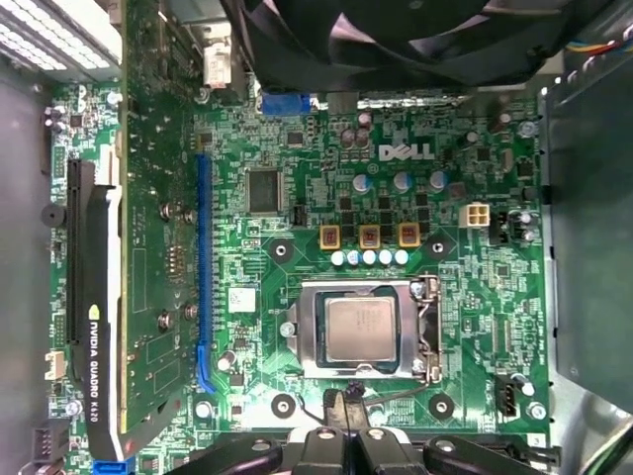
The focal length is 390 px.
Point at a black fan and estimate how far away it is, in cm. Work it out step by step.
Location: (302, 45)
Opposite edges: (241, 46), (562, 46)
Size in pixels = 562 - 241 = 321 px
Real size ~ 9.4 cm
Depth = focal length * real size / size in pixels = 390 * 9.4 / 321 = 11.4 cm
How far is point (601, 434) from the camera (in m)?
0.183
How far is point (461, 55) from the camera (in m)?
0.130
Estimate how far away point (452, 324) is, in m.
0.186
